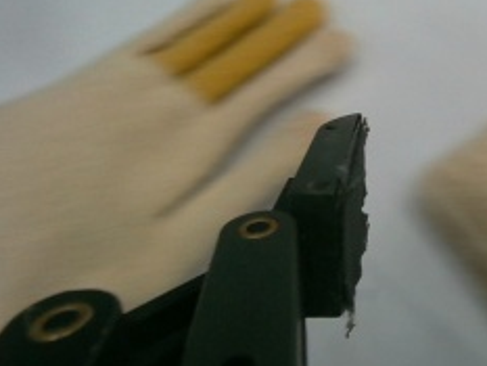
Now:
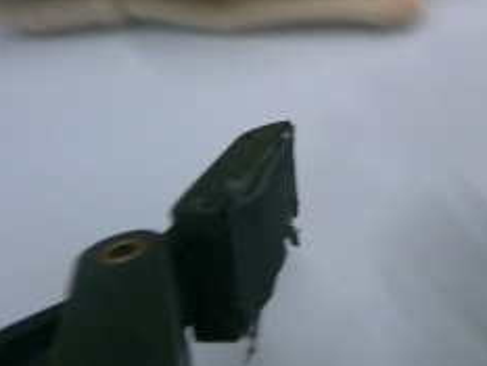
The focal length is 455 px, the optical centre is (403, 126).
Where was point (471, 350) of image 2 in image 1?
out of view
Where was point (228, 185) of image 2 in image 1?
on the gripper
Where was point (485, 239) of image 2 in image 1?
out of view
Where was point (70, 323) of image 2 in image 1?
on the gripper
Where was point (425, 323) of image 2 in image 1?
out of view
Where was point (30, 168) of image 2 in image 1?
out of view
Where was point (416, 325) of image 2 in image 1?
out of view
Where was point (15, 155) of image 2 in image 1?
out of view
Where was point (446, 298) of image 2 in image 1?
out of view
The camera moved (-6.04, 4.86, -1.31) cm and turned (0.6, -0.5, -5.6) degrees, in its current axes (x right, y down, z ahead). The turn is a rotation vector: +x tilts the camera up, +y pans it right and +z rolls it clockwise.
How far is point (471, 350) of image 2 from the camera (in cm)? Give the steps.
Match in image 1: out of view, so can't triangulate
Depth ≈ 11.4 cm
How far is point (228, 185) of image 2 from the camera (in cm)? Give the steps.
Match in image 1: it moves with the camera, so can't triangulate
Depth ≈ 7.2 cm
